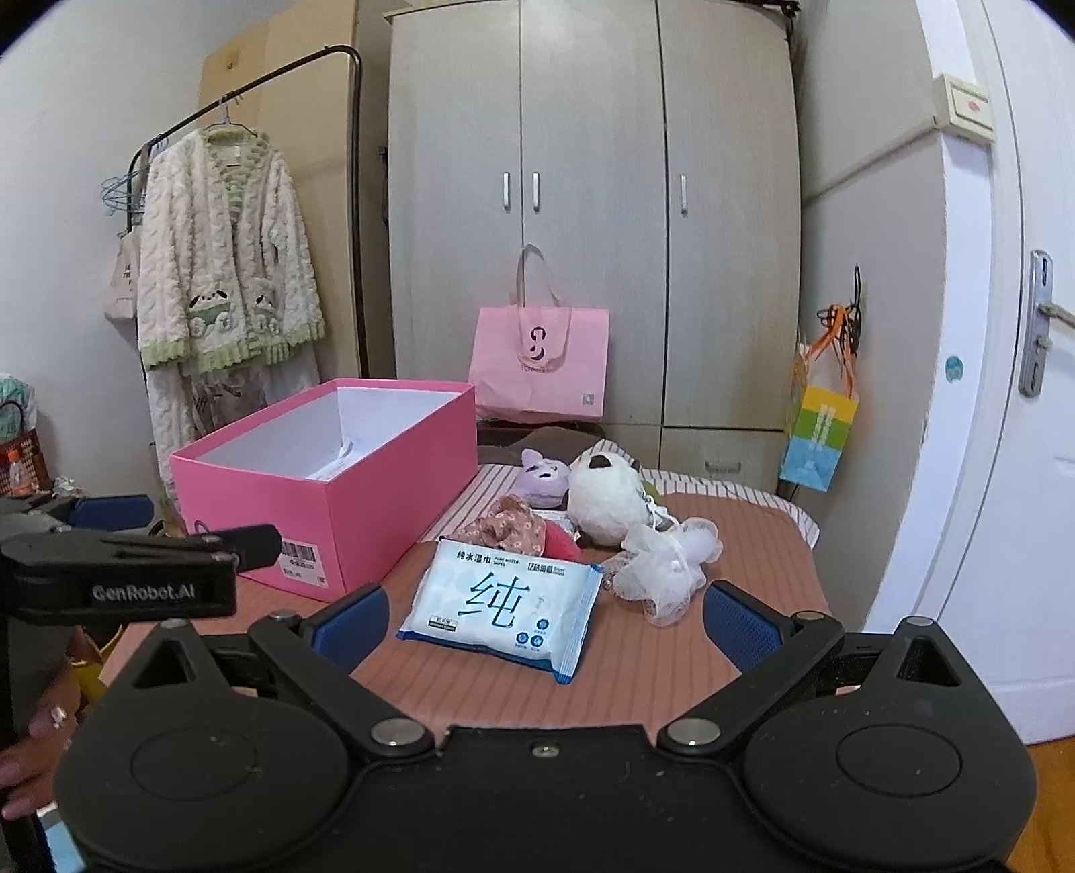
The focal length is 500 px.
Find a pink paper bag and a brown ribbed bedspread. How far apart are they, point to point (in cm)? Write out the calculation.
Pink paper bag: at (539, 362), depth: about 111.1 cm
Brown ribbed bedspread: at (639, 674), depth: about 31.3 cm
Offset across the image: about 39.5 cm
Depth offset = 111.1 - 31.3 = 79.8 cm
Straight-line distance = sqrt(offset across the image^2 + depth offset^2) = sqrt(39.5^2 + 79.8^2) = 89.0 cm
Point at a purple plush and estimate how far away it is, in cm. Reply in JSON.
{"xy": [539, 486], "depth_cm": 51.6}
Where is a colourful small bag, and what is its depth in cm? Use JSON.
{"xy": [823, 383], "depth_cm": 82.0}
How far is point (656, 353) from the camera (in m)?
1.19
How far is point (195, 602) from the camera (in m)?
0.13
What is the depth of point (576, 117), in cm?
97.0
